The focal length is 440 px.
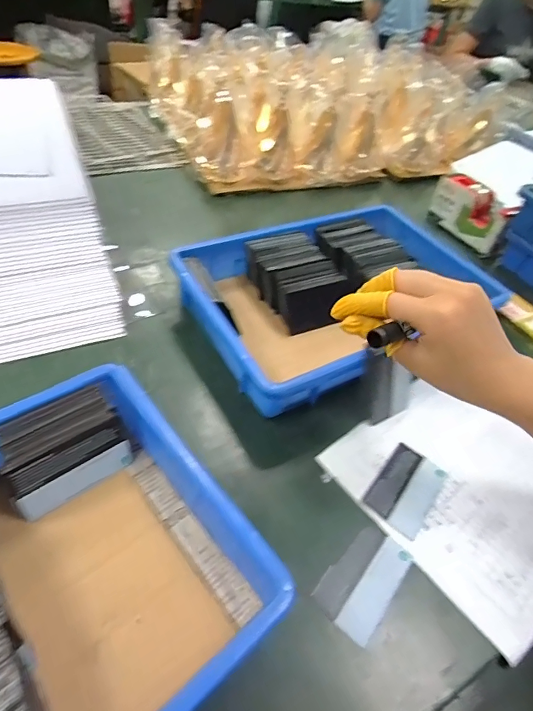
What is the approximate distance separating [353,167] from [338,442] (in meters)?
0.573

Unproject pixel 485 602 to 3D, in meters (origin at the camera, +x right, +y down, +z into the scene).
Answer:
(0.172, 0.193, 0.350)

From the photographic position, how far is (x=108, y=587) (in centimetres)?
31.9

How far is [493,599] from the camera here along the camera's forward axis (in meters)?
0.352

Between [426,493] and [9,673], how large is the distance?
0.334 metres

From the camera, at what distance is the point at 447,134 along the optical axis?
862 mm

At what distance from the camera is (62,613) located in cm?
30.2

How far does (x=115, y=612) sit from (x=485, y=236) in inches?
26.58

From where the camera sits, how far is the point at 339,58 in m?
0.974

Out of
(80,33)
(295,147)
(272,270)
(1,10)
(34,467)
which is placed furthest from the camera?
(80,33)

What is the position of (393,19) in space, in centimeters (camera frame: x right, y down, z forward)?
(62.1, -164.4, 206.4)

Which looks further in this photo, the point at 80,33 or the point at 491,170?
the point at 80,33

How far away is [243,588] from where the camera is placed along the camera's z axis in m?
0.325

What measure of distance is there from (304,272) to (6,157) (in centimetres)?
37.6

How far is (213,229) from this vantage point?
2.422ft

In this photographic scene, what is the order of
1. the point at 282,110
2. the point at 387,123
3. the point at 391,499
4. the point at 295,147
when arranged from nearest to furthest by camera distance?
1. the point at 391,499
2. the point at 282,110
3. the point at 295,147
4. the point at 387,123

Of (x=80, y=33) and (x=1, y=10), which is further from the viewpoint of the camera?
(x=80, y=33)

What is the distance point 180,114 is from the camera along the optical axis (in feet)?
2.664

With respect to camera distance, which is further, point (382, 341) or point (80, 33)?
point (80, 33)

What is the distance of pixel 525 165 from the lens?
83.8 centimetres

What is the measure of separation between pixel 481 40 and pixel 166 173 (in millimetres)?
1527

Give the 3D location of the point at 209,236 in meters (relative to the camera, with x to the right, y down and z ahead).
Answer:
(-0.100, -0.209, 0.755)

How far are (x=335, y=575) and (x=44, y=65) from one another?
2.585m
